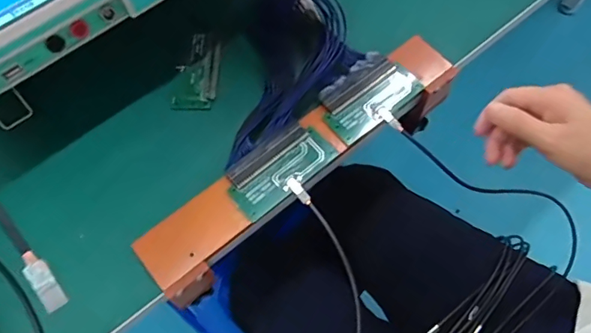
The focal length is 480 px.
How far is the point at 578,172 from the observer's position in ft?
1.268

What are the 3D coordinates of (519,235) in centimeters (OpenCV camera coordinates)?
(28.6, 8.7, 61.3)

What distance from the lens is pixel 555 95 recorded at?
391mm

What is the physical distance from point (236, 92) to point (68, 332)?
0.254m

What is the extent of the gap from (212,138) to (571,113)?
0.997 feet

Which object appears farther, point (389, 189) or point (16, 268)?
point (389, 189)

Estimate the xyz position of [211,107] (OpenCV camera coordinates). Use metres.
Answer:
(-0.081, -0.057, 0.462)

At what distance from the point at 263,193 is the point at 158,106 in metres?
0.141

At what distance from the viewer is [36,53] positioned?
37.4 cm

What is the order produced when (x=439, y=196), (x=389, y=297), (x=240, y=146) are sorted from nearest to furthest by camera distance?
(x=240, y=146) → (x=389, y=297) → (x=439, y=196)

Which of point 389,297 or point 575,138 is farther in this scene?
point 389,297

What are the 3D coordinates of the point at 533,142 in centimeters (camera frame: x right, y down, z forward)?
(19.6, -2.0, 39.9)

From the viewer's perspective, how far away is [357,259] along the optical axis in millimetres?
589

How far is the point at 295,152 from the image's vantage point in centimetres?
43.1

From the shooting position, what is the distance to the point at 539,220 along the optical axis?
1.968 feet

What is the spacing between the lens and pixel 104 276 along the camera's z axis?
412 mm

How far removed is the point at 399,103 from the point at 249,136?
148 millimetres

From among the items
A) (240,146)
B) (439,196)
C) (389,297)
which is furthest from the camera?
(439,196)

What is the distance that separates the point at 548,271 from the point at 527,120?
0.785 ft

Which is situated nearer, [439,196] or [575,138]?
[575,138]

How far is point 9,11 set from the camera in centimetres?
34.5

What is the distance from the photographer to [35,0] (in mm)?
351

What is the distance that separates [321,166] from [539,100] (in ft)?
0.617
